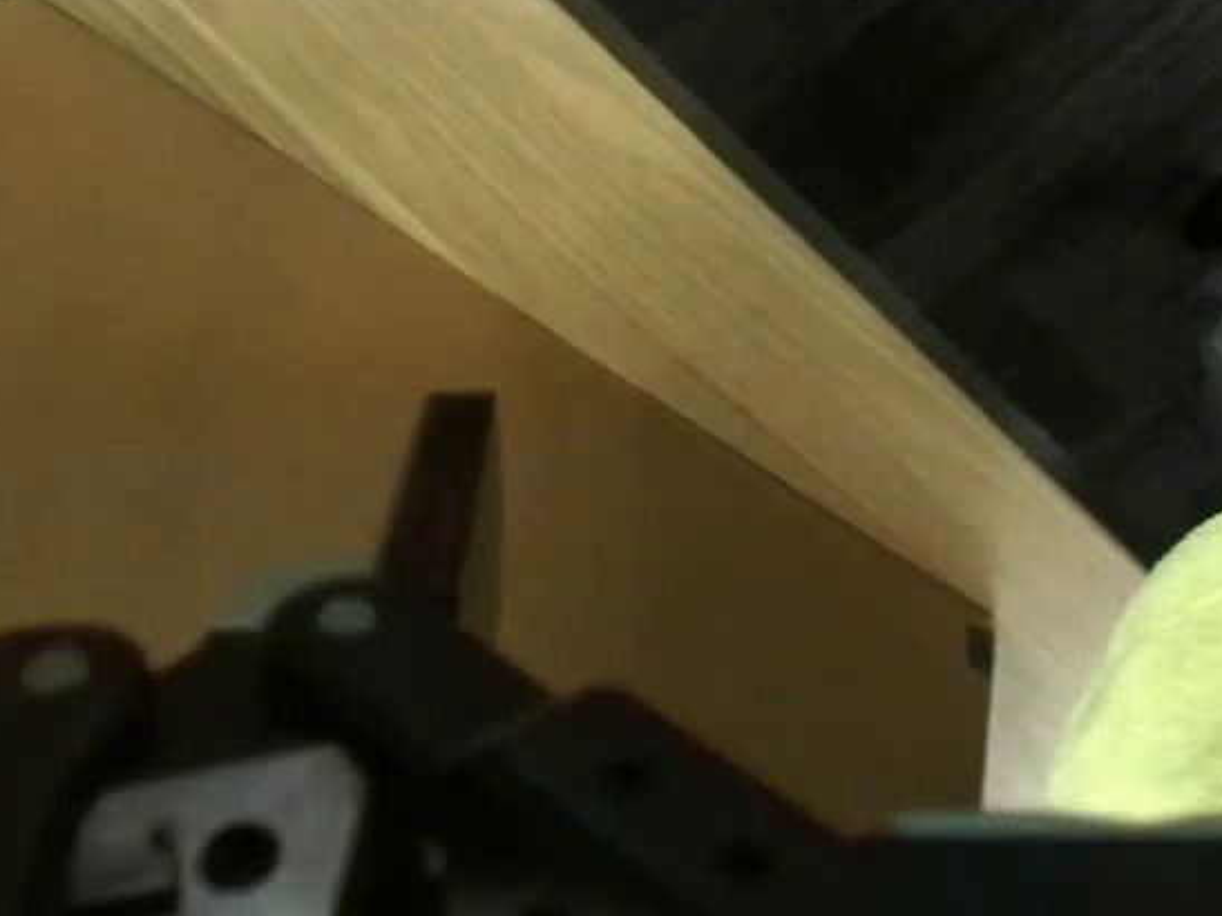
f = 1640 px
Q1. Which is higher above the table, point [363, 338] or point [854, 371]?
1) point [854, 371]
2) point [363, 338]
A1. 2) point [363, 338]

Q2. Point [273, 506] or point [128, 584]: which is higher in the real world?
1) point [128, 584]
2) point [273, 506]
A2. 1) point [128, 584]

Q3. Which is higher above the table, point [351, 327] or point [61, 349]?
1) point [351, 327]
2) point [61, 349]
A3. 2) point [61, 349]

